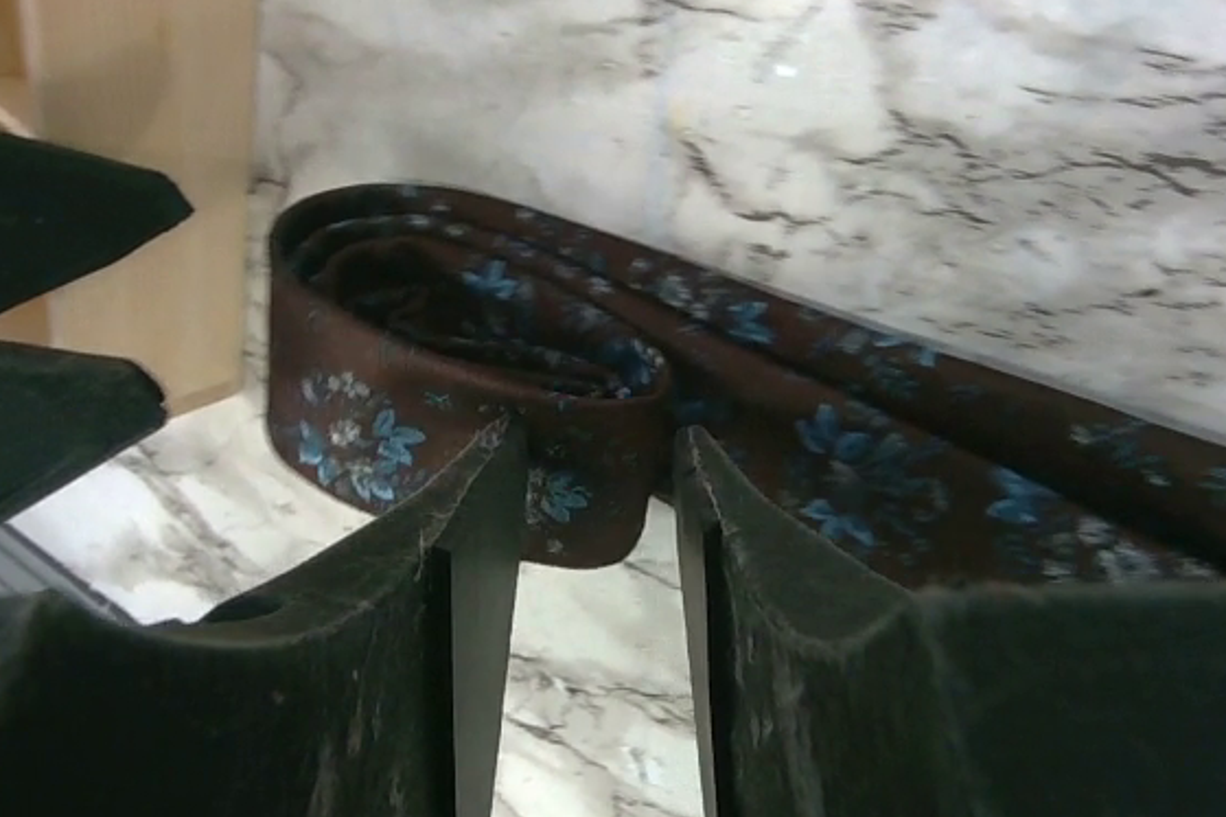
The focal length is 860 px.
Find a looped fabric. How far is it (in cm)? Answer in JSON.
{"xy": [436, 312], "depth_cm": 18.1}
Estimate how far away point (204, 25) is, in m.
0.213
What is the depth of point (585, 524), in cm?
15.4
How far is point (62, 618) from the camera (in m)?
0.036
